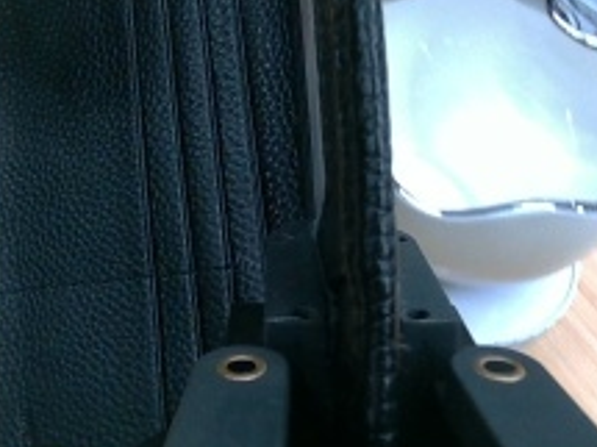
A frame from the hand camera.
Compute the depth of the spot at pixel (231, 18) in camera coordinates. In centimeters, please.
about 15.3 cm
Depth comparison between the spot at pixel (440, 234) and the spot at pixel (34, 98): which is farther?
the spot at pixel (440, 234)
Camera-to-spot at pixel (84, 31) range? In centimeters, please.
about 16.8 cm
